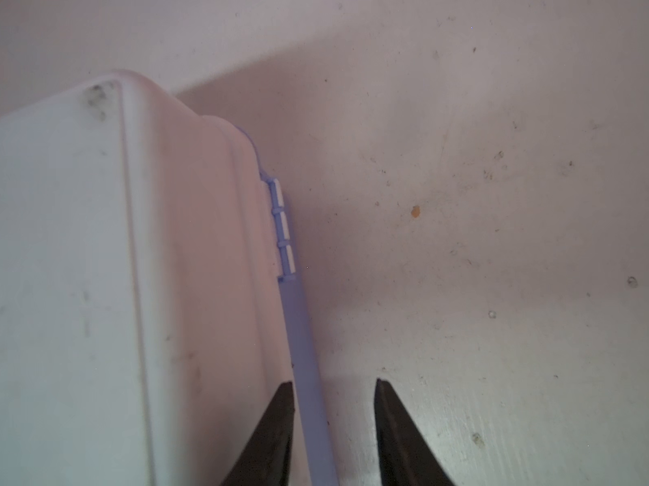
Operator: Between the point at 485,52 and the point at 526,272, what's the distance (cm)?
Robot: 14.5 cm
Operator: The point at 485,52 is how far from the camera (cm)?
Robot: 18.8 cm
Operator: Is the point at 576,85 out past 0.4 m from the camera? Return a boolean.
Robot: False
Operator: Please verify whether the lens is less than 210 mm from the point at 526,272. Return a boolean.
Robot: True
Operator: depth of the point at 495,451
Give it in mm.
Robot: 159 mm
